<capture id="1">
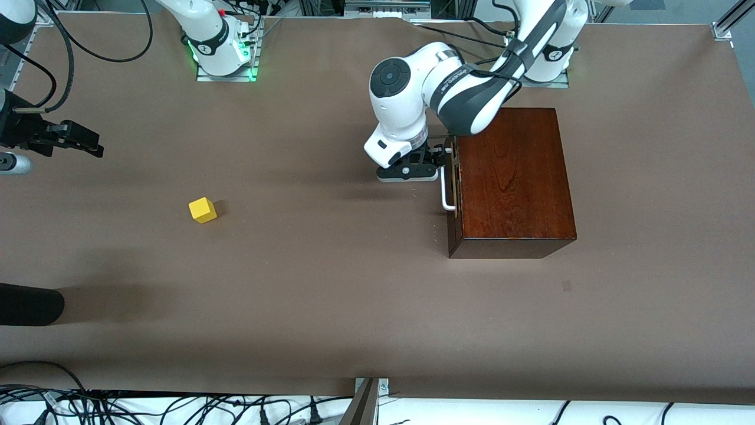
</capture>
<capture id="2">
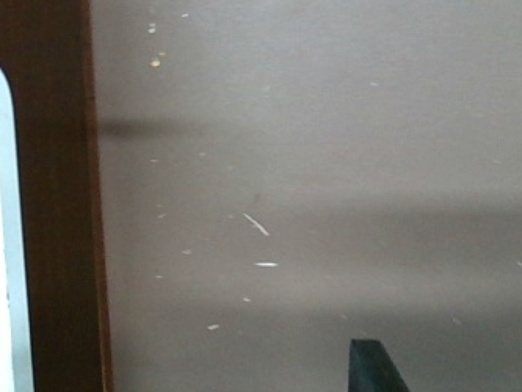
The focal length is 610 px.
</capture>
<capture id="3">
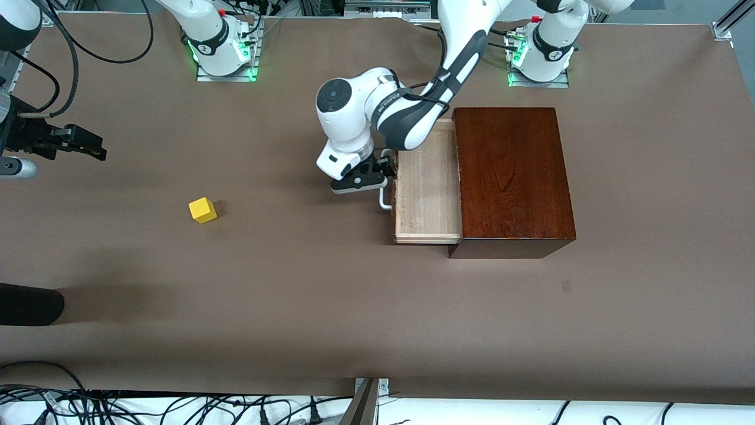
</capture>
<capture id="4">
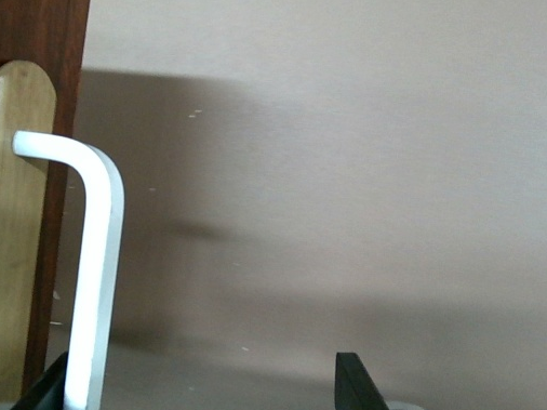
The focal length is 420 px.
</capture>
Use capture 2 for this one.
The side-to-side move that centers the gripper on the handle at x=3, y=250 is 5.1 cm to the left.
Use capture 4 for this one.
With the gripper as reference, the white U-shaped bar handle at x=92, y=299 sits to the left.
